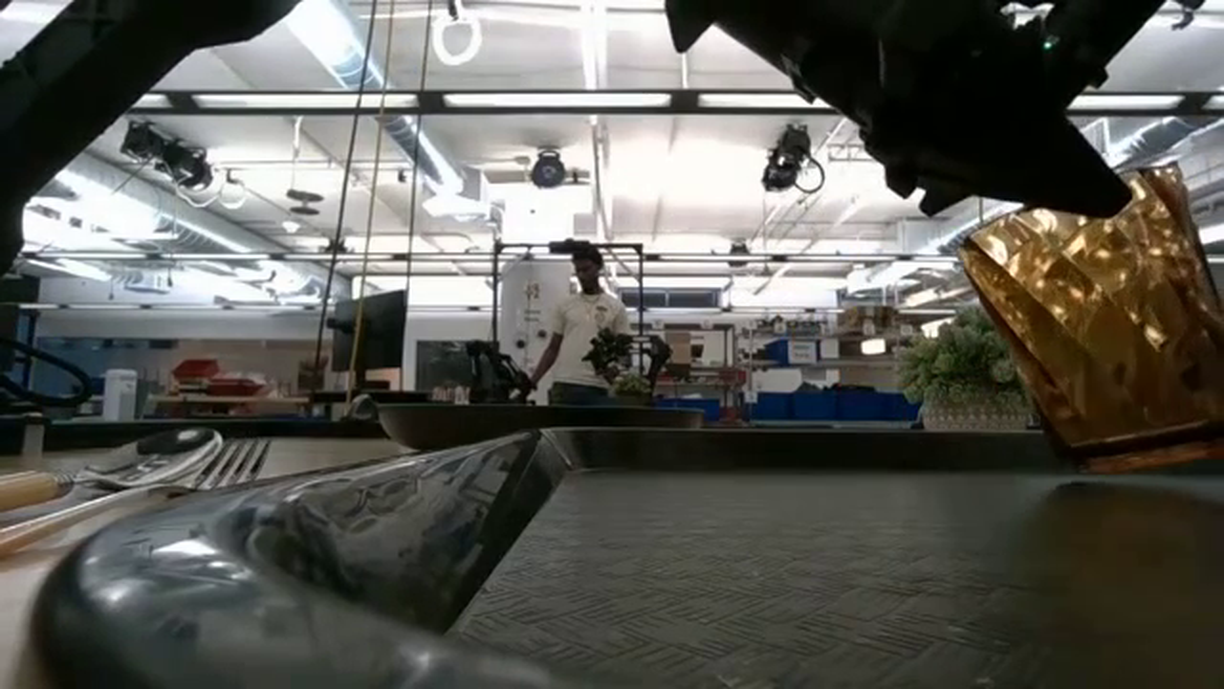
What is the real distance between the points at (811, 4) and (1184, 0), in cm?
36.0
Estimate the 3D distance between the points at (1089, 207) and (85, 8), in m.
0.51
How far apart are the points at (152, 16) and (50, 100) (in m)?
0.07
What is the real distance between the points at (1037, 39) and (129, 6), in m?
0.44
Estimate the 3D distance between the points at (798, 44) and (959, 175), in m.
0.09
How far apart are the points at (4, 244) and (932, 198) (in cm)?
65.0
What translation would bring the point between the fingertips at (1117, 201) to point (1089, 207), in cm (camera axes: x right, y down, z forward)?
-0.7, 0.1, 0.6
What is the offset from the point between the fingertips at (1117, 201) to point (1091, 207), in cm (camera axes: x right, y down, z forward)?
-1.0, 0.2, 0.1
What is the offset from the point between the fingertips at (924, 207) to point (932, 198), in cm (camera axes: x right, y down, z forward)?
0.1, -0.5, -1.1
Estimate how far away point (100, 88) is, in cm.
36.1
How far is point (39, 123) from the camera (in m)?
0.35
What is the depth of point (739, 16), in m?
0.30
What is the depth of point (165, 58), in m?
0.37
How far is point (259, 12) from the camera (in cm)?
37.7
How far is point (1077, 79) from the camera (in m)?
0.45
